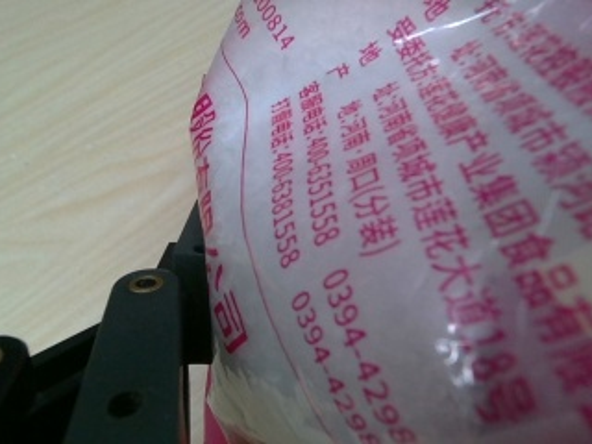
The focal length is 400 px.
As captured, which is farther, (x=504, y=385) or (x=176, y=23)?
(x=176, y=23)

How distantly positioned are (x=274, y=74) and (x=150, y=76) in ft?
0.565

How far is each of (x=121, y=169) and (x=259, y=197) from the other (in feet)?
0.449

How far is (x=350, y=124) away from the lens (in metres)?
0.075

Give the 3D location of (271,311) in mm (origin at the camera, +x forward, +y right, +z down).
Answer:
(70, -4, 16)

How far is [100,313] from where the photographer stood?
0.487 feet

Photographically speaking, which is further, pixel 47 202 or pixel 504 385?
pixel 47 202

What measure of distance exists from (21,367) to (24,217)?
144 mm

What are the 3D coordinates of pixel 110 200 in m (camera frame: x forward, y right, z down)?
(0.179, -0.086, -0.010)

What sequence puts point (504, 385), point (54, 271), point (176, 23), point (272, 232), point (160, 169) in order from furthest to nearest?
point (176, 23)
point (160, 169)
point (54, 271)
point (272, 232)
point (504, 385)

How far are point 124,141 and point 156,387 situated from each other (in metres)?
0.173

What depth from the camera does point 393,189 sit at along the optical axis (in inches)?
2.57

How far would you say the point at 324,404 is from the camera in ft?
0.206

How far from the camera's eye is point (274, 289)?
7.1cm

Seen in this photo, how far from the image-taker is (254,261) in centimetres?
7.5

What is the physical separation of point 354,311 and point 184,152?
156 millimetres

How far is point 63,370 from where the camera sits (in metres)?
0.070

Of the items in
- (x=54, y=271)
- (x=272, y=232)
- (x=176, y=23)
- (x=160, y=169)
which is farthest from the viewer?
(x=176, y=23)

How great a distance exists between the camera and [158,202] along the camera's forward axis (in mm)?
178

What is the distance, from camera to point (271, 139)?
0.273 ft

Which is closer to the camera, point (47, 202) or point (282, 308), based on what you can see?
point (282, 308)

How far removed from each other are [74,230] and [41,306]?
0.117 feet

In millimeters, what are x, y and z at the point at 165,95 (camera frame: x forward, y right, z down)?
(221, -74, -71)
